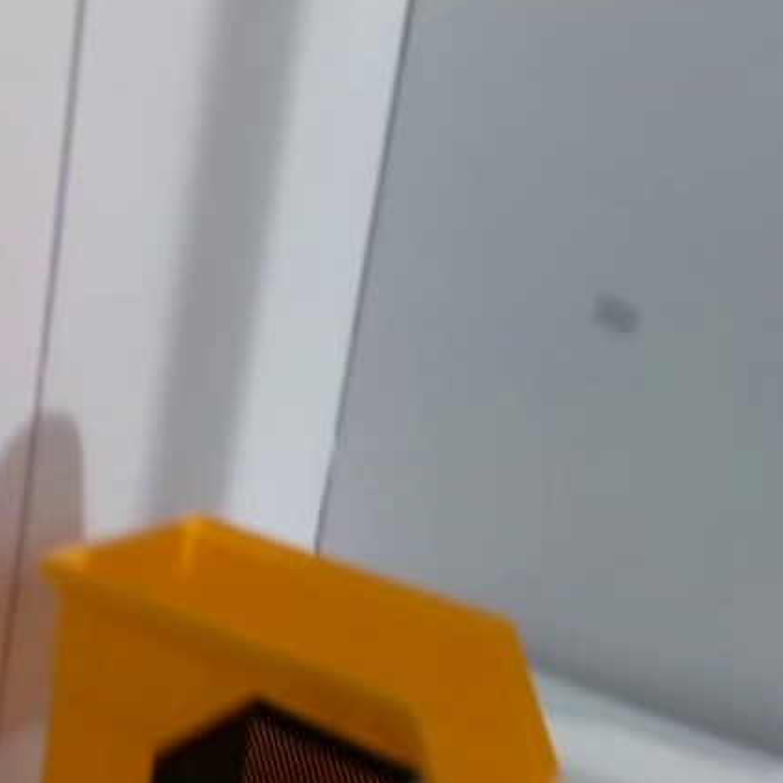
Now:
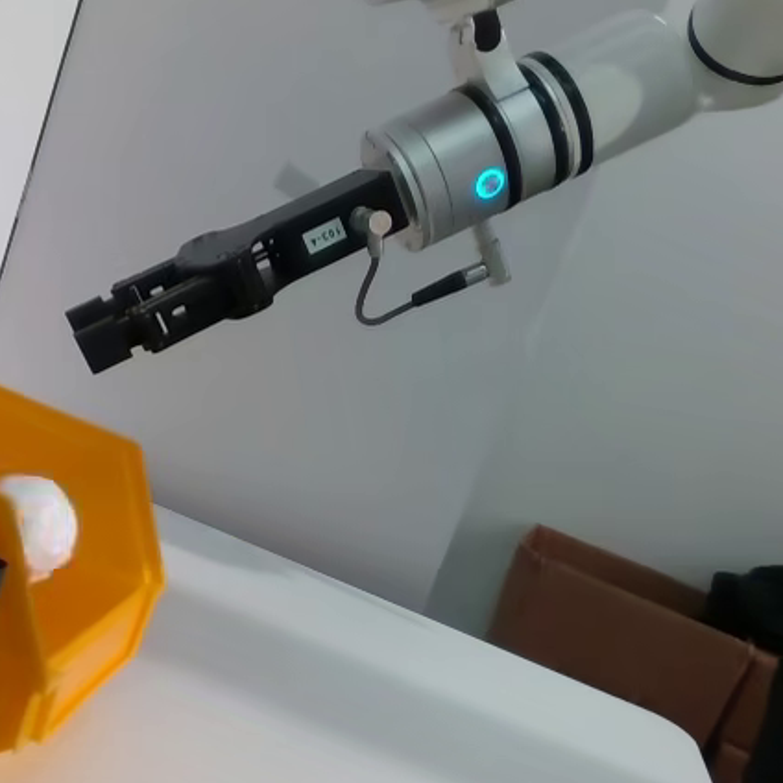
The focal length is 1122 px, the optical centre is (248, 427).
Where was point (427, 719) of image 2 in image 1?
out of view
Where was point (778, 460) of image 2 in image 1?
out of view
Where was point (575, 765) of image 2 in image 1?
out of view
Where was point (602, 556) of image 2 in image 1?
out of view
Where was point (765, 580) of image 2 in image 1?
out of view
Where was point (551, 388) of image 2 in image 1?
out of view
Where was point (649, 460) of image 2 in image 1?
out of view
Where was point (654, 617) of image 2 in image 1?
out of view
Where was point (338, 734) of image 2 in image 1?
out of view
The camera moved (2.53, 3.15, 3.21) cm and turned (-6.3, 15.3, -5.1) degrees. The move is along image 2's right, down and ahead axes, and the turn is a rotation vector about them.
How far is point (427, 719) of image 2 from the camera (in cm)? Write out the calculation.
Match in image 1: out of view, so can't triangulate
Depth by eye ≈ 64.7 cm
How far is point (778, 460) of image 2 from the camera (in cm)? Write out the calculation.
Match in image 1: out of view, so can't triangulate
Depth by eye ≈ 257.3 cm
